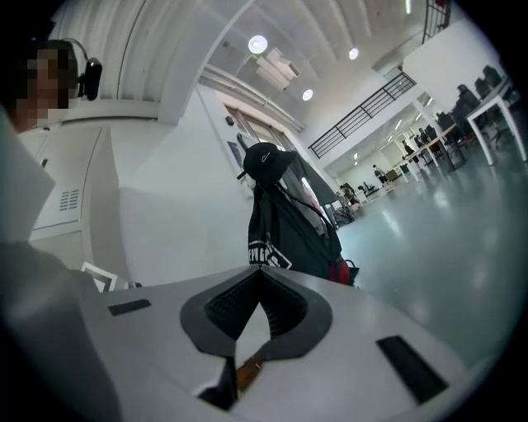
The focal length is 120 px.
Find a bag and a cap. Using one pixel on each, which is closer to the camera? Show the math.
Bag: pixel (283, 239), depth ≈ 36.8 cm
Cap: pixel (266, 163), depth ≈ 46.6 cm
Comparison: 36.8 < 46.6
Closer: bag
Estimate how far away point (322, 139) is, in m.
5.03
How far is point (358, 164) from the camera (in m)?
5.15
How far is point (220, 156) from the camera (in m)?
1.31
